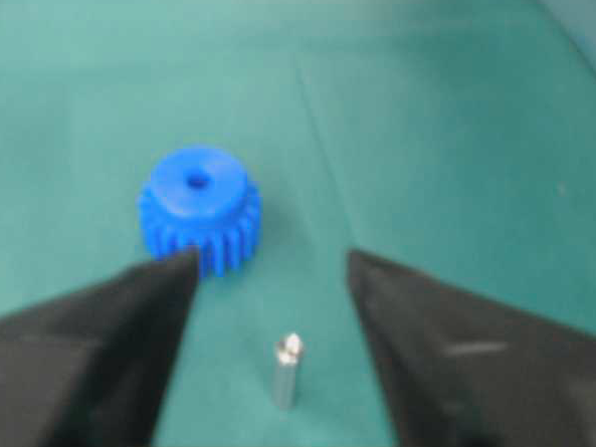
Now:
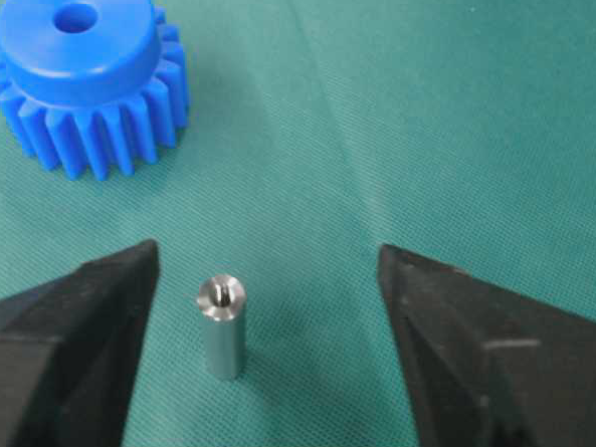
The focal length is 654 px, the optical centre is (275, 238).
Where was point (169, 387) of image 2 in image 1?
[248, 413]
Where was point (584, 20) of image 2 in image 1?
[532, 181]
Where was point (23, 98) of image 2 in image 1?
[161, 227]
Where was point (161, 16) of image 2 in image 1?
[246, 177]
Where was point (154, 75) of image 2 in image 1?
[242, 215]
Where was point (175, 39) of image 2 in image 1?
[255, 192]
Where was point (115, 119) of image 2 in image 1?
[219, 242]
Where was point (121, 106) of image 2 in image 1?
[223, 234]
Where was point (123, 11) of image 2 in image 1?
[226, 175]
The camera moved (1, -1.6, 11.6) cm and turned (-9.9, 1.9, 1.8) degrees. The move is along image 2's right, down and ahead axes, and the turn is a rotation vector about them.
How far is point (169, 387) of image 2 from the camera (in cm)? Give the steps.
In image 1: (248, 413)
Lens distortion: small
With the camera's turn undone = (248, 413) rotated by (9.9, -1.9, -1.8) degrees = (231, 297)
Disparity in y = 297 - 387 = -90 px
Pixels from centre = 297 - 238 = 59 px
Depth = (focal length * move down - pixels from centre * move ahead) / disparity = (654 * (-1.6) - 59 * 11.6) / (-90) = (-1046.4 - 684.4) / (-90) = -1730.8 / (-90) = 19.2 cm
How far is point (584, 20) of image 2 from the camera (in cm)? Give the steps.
In image 1: (532, 181)
Lens distortion: small
With the camera's turn undone = (532, 181) rotated by (9.9, -1.9, -1.8) degrees = (511, 58)
Disparity in x = 511 - 584 = -73 px
Pixels from centre = 511 - 275 = 236 px
Depth = (focal length * move right - pixels from centre * move ahead) / disparity = (654 * 1 - 236 * 11.6) / (-73) = (654 - 2737.6) / (-73) = -2083.6 / (-73) = 28.5 cm
